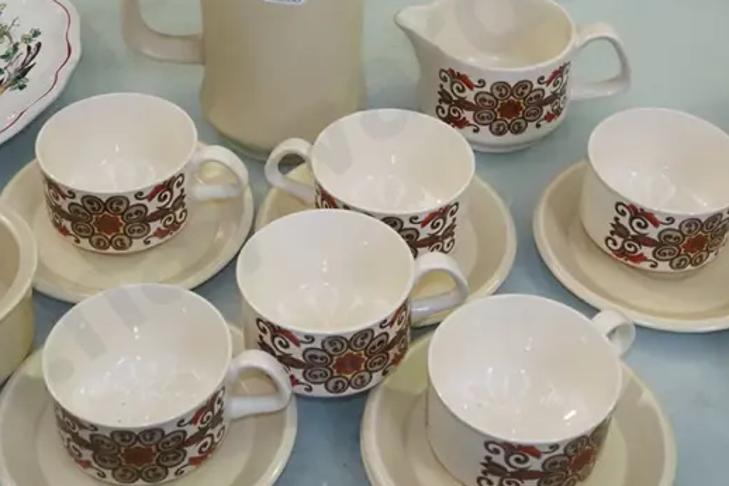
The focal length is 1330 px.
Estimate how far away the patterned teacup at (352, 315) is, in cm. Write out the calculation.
Edge pixels: (238, 291), (469, 291)
Actual span ≈ 12.2 cm
Apparent span = 469 - 238 = 231 px
Depth = focal length * actual span / apparent span = 1330 * 12.2 / 231 = 70.2 cm
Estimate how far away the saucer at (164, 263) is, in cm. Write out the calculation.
Edge pixels: (0, 196), (252, 226)
Actual span ≈ 15.0 cm
Apparent span = sqrt((252 - 0)^2 + (226 - 196)^2) = 254 px
Depth = focal length * actual span / apparent span = 1330 * 15.0 / 254 = 78.5 cm
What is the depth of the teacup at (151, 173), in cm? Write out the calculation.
Edge pixels: (40, 173), (247, 173)
Actual span ≈ 11.9 cm
Apparent span = 247 - 40 = 207 px
Depth = focal length * actual span / apparent span = 1330 * 11.9 / 207 = 76.5 cm
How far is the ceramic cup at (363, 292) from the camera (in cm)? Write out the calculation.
Edge pixels: (237, 288), (468, 288)
Actual span ≈ 12.2 cm
Apparent span = 468 - 237 = 231 px
Depth = focal length * actual span / apparent span = 1330 * 12.2 / 231 = 70.2 cm
